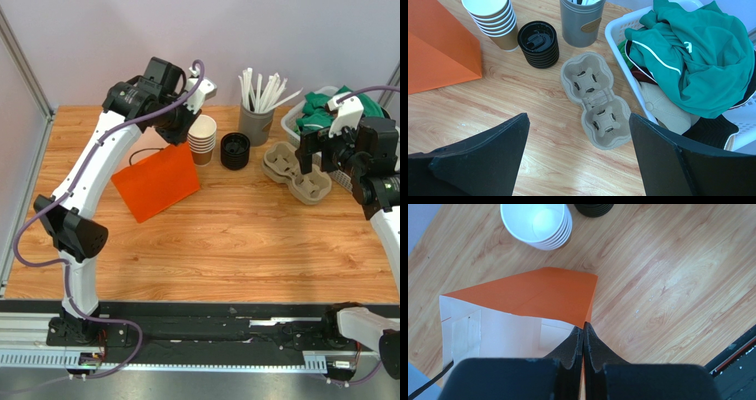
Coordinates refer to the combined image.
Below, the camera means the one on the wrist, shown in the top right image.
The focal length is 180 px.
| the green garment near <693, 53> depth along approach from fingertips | 16.8 cm |
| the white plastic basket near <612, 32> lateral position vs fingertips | 7.7 cm right |
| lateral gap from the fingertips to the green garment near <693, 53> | 19.7 cm right |
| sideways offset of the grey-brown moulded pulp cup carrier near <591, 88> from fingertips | 2.9 cm right |
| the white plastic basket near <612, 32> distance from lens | 41.0 cm |
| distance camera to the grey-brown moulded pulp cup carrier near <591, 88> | 41.7 cm |
